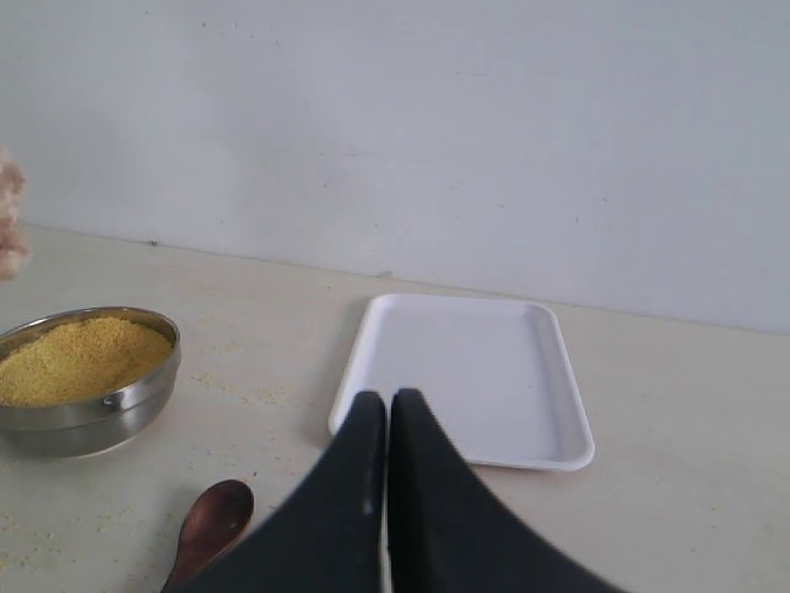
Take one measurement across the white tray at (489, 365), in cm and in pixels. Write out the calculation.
True span ≈ 19.7 cm
Edge pixels: (347, 366), (578, 390)
Span in the image = sqrt((578 - 347)^2 + (390 - 366)^2) = 232 px
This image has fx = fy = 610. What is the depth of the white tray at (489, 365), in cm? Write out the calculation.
Distance from the camera = focal length * true span / span in the image = 610 * 19.7 / 232 = 51.8 cm
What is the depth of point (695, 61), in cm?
55.3
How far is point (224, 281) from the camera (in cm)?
71.7
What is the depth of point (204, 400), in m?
0.504
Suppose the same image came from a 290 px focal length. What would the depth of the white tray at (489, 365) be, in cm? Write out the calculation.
Distance from the camera = focal length * true span / span in the image = 290 * 19.7 / 232 = 24.6 cm
